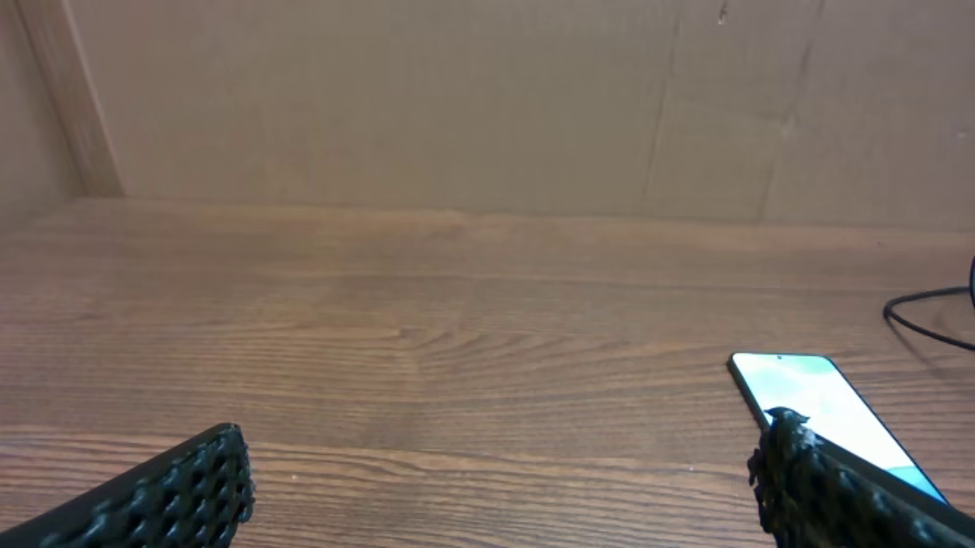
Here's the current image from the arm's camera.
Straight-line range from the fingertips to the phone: 0.333 m.
